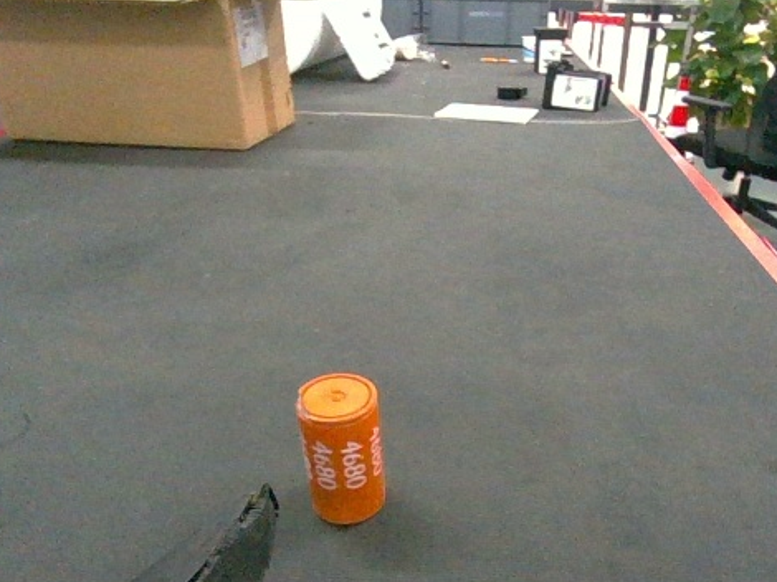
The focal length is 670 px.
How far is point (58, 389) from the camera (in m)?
0.519
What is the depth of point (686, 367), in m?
0.574
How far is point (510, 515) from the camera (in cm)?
41.3
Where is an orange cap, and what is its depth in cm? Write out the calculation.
Pixel: (341, 450)
Endpoints: (335, 372), (347, 524)
Apparent size = sqrt((347 - 335)**2 + (524 - 372)**2) = 152 px
Actual size ~ 9.1 cm
Depth = focal length * actual size / apparent size = 670 * 9.1 / 152 = 40.1 cm
